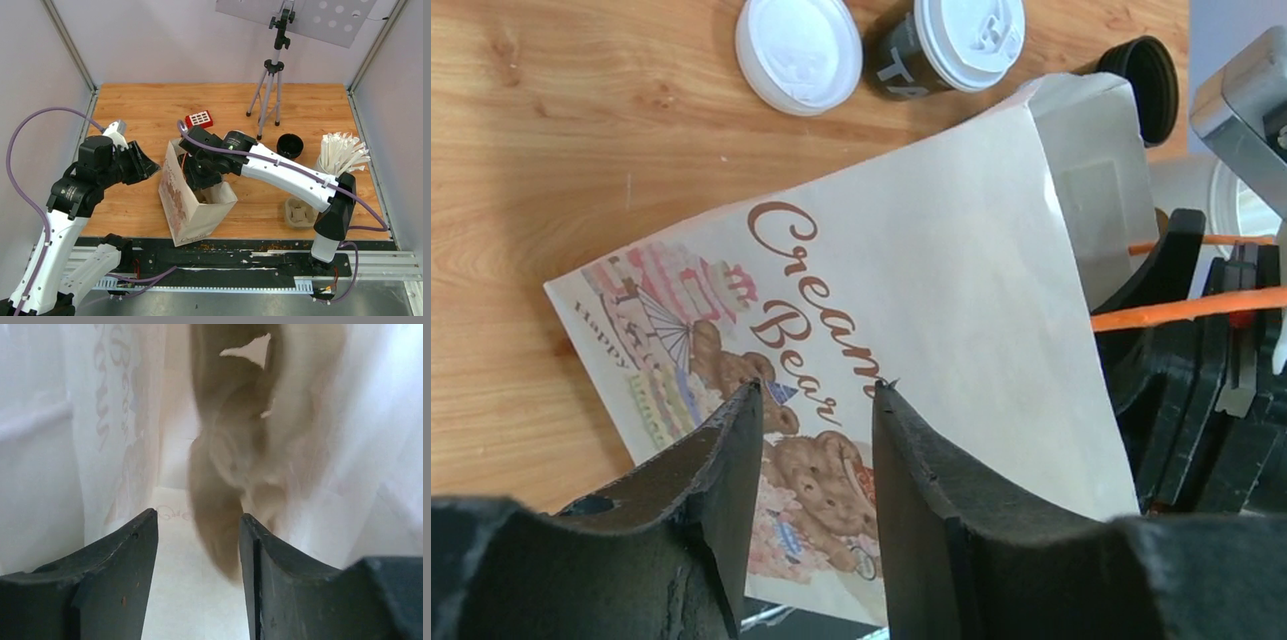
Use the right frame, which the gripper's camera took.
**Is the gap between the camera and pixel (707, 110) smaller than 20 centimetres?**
no

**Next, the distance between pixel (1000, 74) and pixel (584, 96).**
27.4 centimetres

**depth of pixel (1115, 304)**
21.3 centimetres

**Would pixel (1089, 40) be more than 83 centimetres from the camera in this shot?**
no

